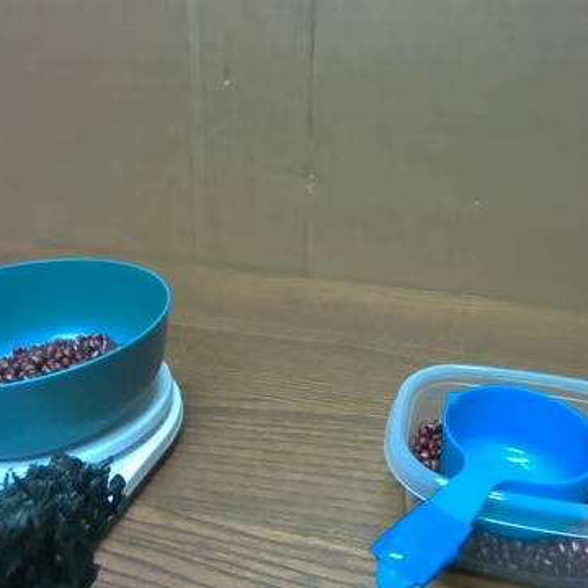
Please report the distance between the lens and the blue bowl at (2, 309). Tell me briefly.
Answer: Roughly 0.379m from the viewpoint.
how much do we shift the wrist sideways to center the fingers on the small blue scoop
Tell me briefly.
Answer: 0.095m to the right, approximately.
In this wrist-cam shot, is the blue bowl at (2, 309) on the left or the right side of the fingers? Tell me briefly.
Answer: My answer: left.
